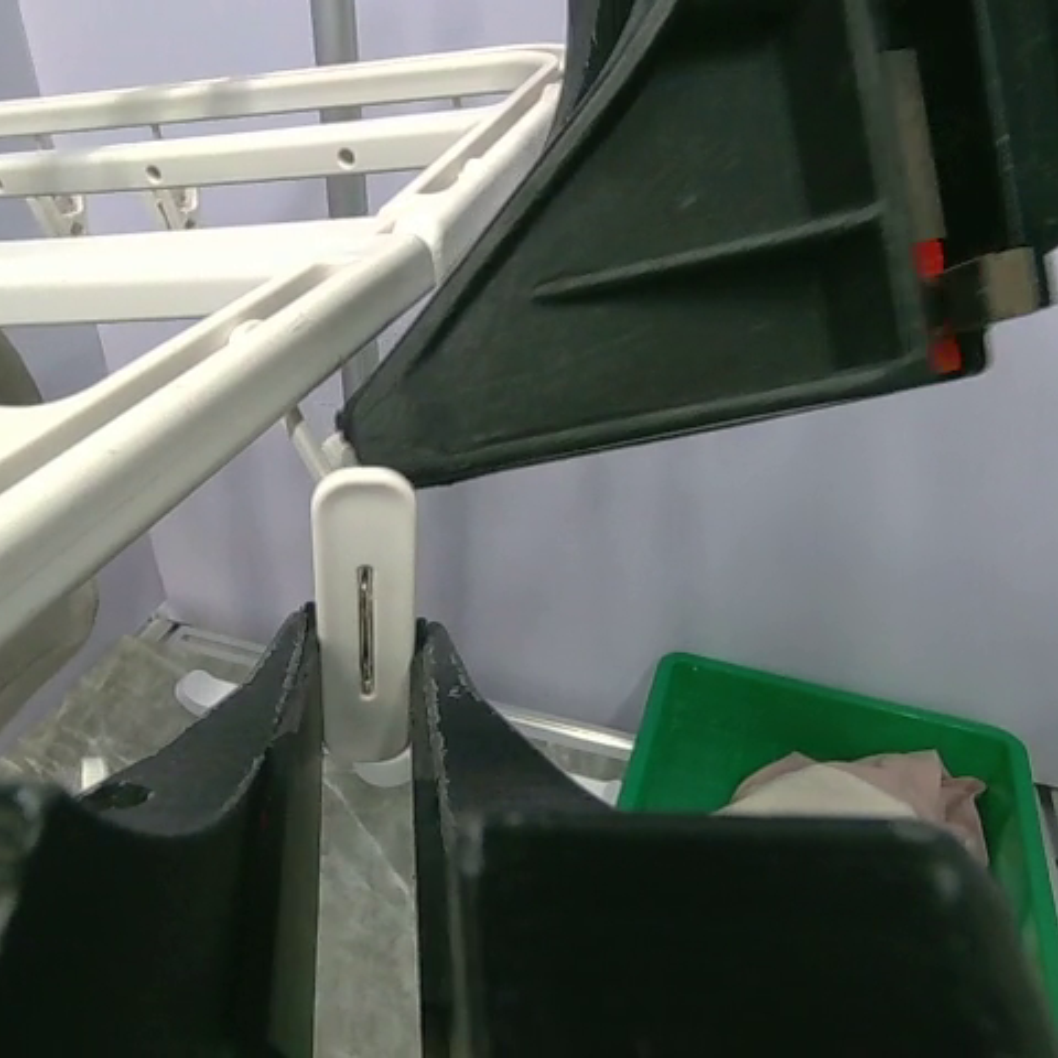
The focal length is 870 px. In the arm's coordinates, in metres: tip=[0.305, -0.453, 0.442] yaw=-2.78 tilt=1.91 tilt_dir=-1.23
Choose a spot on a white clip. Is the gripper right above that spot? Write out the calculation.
White clip: at (364, 554)
Where the gripper would land: (377, 637)
Error right in the image ≈ 0.001 m
Error up in the image ≈ -0.015 m, ignoring height (the point only appears above the landing spot because of the viewpoint)
Image right, in the arm's axes = (cos(yaw), sin(yaw)) = (cos(-2.78), sin(-2.78)) = (-0.935, -0.354)
Image up, in the arm's axes = (-sin(yaw), cos(yaw)) = (0.354, -0.935)
Move = error right × image right + error up × image up = 0.001 × (-0.935, -0.354) + (-0.015) × (0.354, -0.935) = (-0.006, 0.014) m
Goal = tip + move = (0.305, -0.453) + (-0.006, 0.014) = (0.299, -0.439) m
Distance to move = √((-0.006)² + 0.014²) = 0.015 m
Lined up (within 0.02 m)? 0.015 < 0.02, so yes
